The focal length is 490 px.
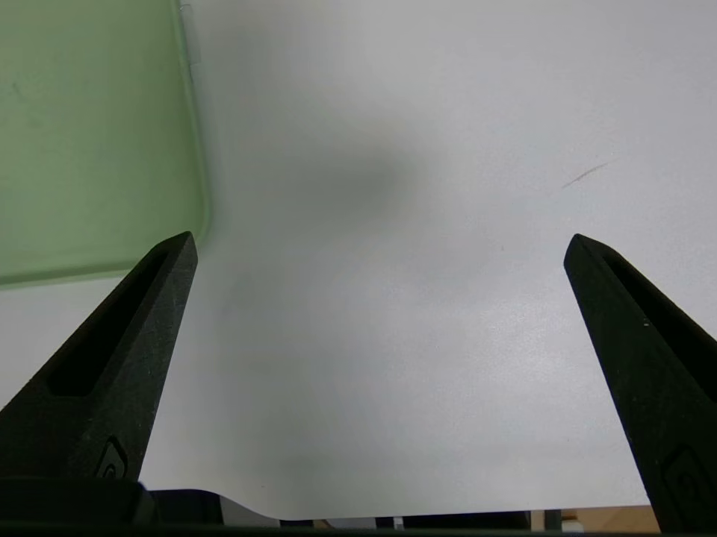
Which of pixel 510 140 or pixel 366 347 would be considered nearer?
pixel 510 140

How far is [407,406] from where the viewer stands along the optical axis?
28.2 centimetres

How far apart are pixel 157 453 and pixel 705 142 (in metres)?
0.355

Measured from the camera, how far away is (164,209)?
0.274 metres

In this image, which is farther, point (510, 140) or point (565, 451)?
point (565, 451)

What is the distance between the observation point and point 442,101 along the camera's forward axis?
10.05 inches

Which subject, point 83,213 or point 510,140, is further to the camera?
point 83,213

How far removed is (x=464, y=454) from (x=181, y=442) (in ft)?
0.570

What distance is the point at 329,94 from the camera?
25.9 cm

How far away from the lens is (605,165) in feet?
0.833

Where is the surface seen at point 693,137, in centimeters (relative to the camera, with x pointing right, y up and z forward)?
(16.7, 6.6, 24.9)

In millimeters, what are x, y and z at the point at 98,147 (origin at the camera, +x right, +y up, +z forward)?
(-150, 70, 271)

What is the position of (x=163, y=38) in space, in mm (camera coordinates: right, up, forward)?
(-106, 126, 259)

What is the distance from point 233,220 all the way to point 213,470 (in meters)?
0.158

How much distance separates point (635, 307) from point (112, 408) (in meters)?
0.094

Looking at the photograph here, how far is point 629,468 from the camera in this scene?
10.92 inches

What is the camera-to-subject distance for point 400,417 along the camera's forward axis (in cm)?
28.4

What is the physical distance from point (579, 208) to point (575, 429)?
0.406 feet

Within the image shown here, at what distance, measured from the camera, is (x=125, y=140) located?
27.0 centimetres

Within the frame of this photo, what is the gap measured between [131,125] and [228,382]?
0.159 metres

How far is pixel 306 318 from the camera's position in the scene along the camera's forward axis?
27.9 cm
